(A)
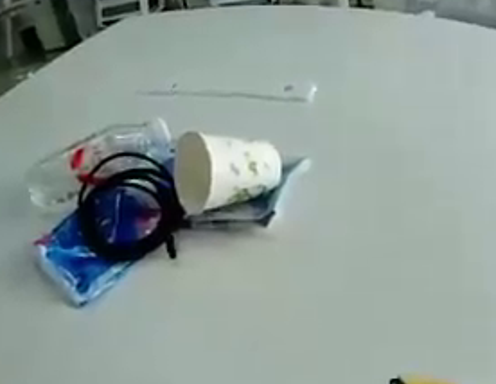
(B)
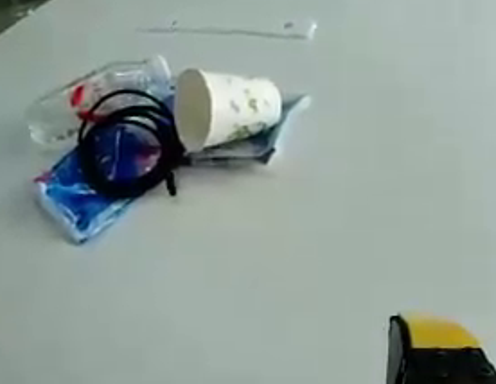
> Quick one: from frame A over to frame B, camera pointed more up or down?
down
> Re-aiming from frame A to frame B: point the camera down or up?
down
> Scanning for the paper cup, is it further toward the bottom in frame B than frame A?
no
